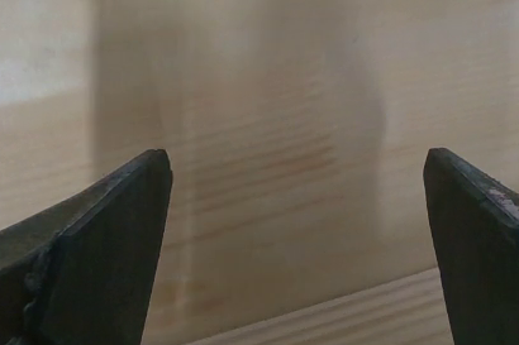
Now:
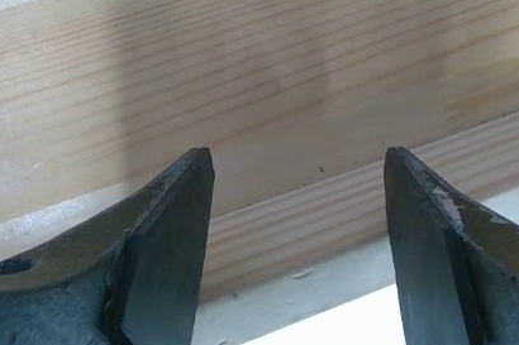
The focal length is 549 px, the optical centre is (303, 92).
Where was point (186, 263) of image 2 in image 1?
on the gripper
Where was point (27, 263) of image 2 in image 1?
on the gripper
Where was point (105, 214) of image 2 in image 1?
on the gripper
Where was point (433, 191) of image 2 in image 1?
on the gripper
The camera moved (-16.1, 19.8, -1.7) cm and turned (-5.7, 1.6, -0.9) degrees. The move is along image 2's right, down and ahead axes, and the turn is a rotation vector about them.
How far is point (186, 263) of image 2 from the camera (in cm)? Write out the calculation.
In image 1: it moves with the camera, so can't triangulate
Depth by eye ≈ 11.5 cm
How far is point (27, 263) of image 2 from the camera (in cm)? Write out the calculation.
In image 1: it moves with the camera, so can't triangulate
Depth by eye ≈ 7.6 cm
